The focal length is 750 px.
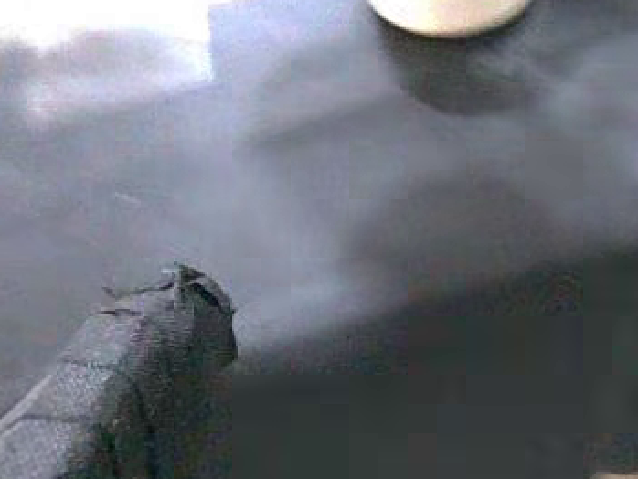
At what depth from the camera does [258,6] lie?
0.215m

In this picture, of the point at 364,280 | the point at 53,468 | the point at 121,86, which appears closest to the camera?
the point at 53,468

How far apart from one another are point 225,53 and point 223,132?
0.097 feet

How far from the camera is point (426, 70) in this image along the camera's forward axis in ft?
0.626

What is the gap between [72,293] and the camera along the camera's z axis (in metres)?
0.168

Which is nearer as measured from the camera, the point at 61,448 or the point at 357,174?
the point at 61,448

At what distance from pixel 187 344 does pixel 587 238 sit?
0.327ft

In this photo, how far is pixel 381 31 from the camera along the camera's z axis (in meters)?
0.201

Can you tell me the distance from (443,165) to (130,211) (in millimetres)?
74

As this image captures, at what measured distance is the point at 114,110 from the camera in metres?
0.200

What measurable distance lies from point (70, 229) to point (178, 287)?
0.315ft

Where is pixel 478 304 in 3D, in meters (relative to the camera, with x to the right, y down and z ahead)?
(0.034, 0.014, 0.154)

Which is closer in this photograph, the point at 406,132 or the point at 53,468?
the point at 53,468

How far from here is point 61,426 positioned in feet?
0.224

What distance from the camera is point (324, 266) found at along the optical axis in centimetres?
16.1

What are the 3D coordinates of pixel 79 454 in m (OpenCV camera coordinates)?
(-0.020, 0.018, 0.066)

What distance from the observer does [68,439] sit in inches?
2.62

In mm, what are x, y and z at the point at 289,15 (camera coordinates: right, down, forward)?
(-8, -64, 211)

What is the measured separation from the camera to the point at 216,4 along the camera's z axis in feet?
0.718

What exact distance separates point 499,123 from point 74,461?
13.7 centimetres

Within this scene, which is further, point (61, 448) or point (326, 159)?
point (326, 159)

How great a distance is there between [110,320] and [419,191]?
9.9cm

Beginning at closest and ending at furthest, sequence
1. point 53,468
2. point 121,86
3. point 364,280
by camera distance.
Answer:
point 53,468 < point 364,280 < point 121,86
